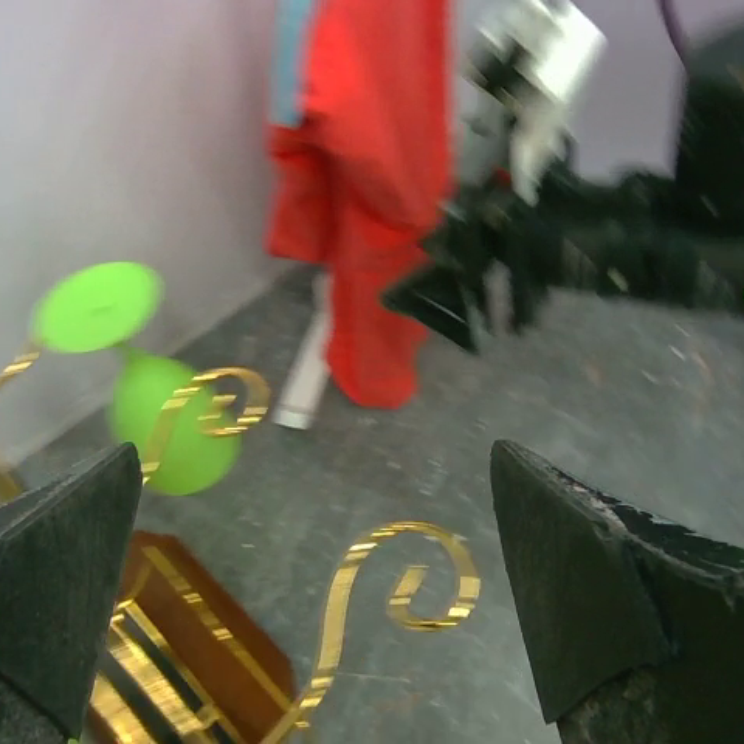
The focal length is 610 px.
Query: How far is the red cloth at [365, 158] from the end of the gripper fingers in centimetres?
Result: 24.3 cm, roughly.
